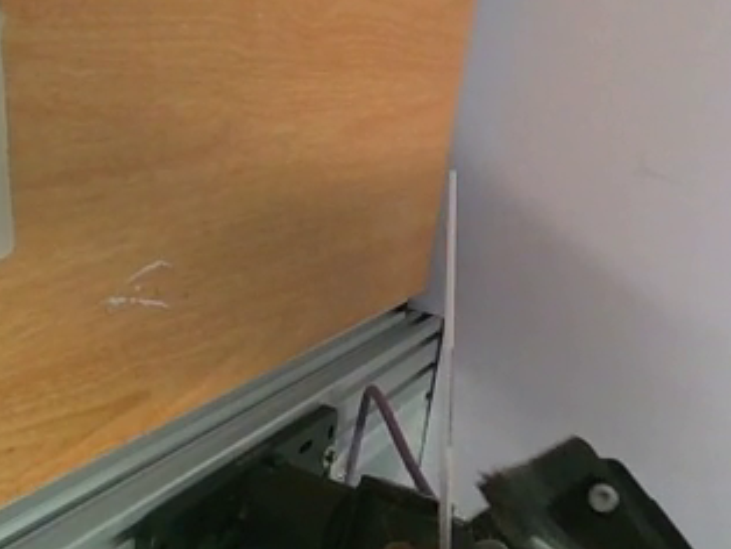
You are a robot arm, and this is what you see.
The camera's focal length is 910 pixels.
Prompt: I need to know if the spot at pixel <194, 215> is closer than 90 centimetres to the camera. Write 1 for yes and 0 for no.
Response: 1

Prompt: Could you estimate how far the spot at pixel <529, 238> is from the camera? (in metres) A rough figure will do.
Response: 0.76

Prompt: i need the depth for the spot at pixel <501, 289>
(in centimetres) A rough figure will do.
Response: 78

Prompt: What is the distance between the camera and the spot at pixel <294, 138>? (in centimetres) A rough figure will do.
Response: 51

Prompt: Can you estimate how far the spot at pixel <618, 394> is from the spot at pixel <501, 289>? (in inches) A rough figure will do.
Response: 5

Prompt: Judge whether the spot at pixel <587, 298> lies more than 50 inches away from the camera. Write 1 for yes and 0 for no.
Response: 0

